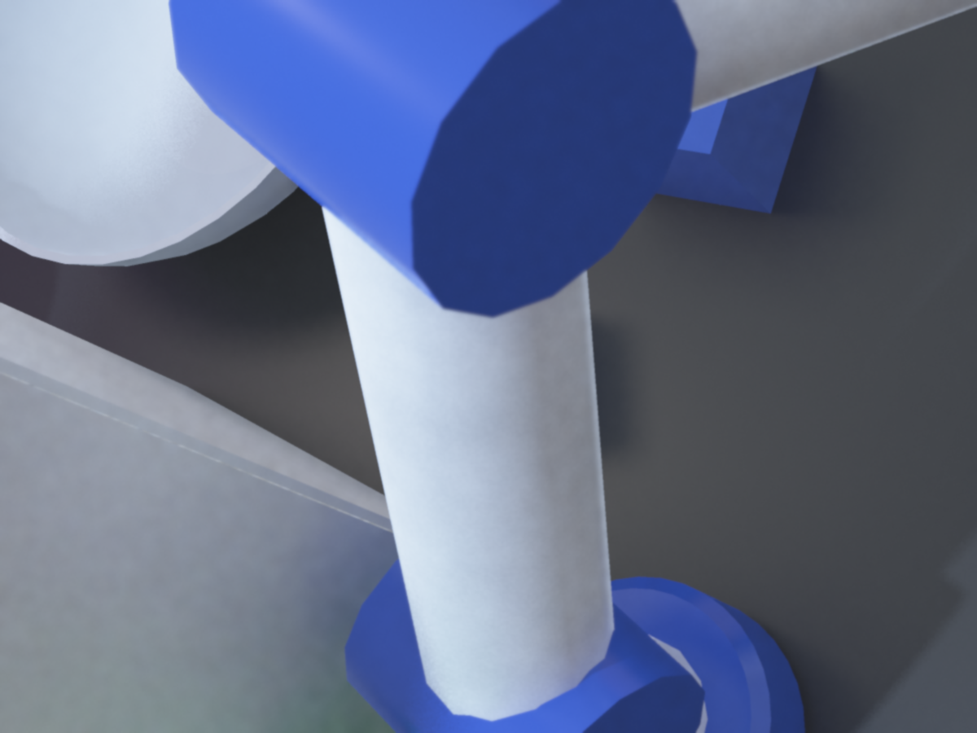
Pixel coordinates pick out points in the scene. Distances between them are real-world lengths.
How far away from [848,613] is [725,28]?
0.848 ft

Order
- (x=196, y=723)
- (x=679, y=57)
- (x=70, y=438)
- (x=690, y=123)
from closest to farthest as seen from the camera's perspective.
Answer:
(x=679, y=57), (x=70, y=438), (x=196, y=723), (x=690, y=123)

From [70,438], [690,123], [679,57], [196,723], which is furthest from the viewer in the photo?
[690,123]

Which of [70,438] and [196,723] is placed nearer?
[70,438]

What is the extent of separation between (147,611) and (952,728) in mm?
221

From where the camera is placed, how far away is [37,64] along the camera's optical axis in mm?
730

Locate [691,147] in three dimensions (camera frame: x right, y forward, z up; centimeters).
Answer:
(5.8, 56.5, 6.2)

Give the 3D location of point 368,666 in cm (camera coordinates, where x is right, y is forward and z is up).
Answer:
(-2.9, 48.2, -7.3)

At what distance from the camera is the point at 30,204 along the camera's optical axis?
0.697 m

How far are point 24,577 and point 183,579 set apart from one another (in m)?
0.050

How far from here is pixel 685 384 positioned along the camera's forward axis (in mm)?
601

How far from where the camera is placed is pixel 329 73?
1.006 feet

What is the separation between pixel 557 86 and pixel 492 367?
0.231ft

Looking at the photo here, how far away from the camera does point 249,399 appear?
677 mm

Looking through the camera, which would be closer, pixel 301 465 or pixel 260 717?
pixel 260 717

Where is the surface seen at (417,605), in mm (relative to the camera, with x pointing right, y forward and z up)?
(-16, 437, -53)

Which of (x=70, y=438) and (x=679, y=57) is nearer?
(x=679, y=57)

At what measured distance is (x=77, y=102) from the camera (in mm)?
732

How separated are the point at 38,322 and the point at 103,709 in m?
0.183

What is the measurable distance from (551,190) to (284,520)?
0.191m

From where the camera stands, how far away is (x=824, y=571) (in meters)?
0.563

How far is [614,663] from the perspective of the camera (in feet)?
1.502

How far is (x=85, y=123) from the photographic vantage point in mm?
730
